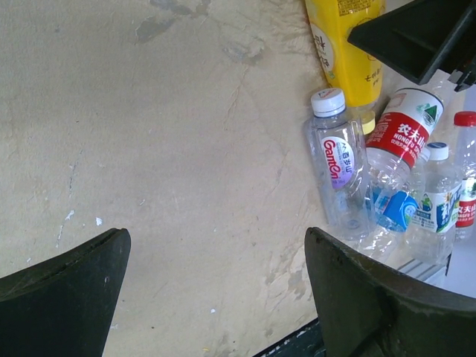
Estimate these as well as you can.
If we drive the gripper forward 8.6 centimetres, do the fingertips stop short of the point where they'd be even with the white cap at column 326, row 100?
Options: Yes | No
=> Yes
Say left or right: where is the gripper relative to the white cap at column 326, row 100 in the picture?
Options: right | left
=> left
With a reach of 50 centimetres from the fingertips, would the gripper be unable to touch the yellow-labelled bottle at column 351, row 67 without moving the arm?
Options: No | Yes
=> No
